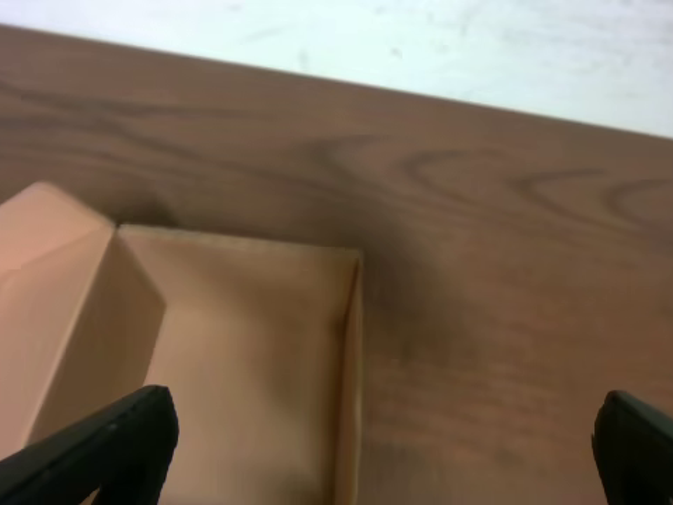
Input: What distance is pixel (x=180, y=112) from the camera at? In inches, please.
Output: ~17 inches
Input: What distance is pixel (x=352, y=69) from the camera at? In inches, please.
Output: ~18 inches
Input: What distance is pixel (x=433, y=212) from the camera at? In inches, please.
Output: ~16 inches
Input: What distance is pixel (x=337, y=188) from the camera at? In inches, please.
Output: ~16 inches
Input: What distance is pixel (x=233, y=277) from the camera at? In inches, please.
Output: ~12 inches
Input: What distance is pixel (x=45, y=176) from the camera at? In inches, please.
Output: ~15 inches
